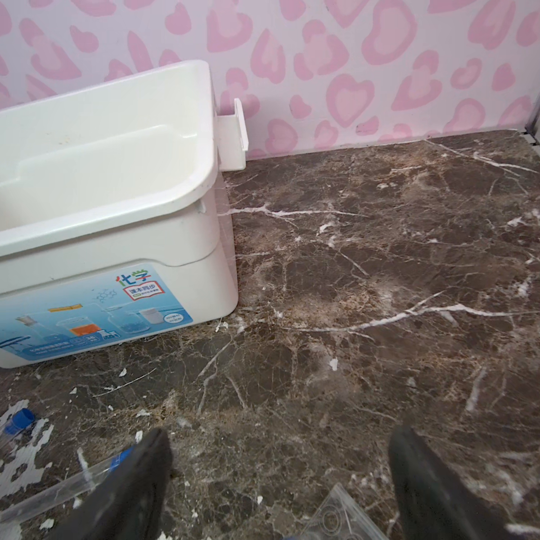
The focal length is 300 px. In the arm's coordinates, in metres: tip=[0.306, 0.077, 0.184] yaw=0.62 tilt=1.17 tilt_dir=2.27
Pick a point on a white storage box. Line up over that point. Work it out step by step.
White storage box: pixel (43, 243)
Where the gripper would land: (316, 500)
Offset right in the image: about -0.147 m
Offset up in the image: about 0.113 m
Image right, in the arm's axes = (cos(yaw), sin(yaw)) = (cos(0.62), sin(0.62)) = (0.814, 0.581)
Image up, in the arm's axes = (-sin(yaw), cos(yaw)) = (-0.581, 0.814)
Move = offset right * image right + offset up * image up = -0.147 * (0.814, 0.581) + 0.113 * (-0.581, 0.814) = (-0.185, 0.007) m
Goal = tip + move = (0.306, 0.077) + (-0.185, 0.007) = (0.121, 0.084) m
Distance to move = sqrt((-0.185)^2 + 0.007^2) = 0.185 m
Already lined up (within 0.02 m)? 0.185 >= 0.02, so no
